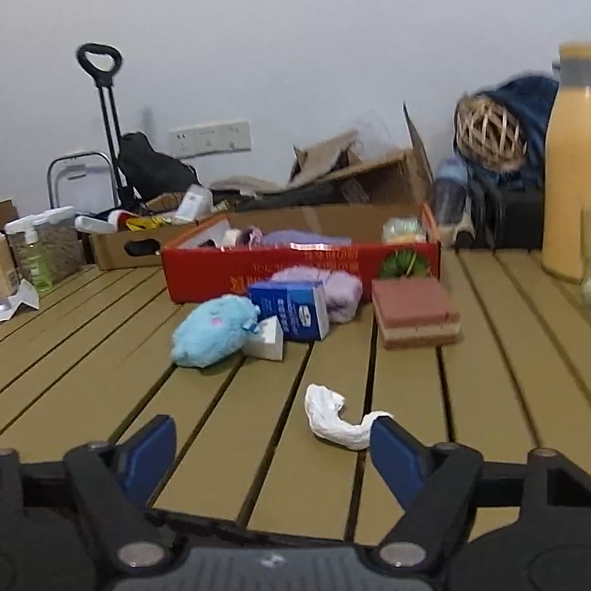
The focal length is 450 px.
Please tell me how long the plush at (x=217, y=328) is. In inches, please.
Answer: I'd say 3.4 inches.
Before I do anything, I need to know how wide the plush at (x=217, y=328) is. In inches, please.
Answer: I'd estimate 2.0 inches.
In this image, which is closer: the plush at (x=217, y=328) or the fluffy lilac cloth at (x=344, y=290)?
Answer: Should be the plush.
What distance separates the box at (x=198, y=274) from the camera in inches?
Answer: Looks like 20.7 inches.
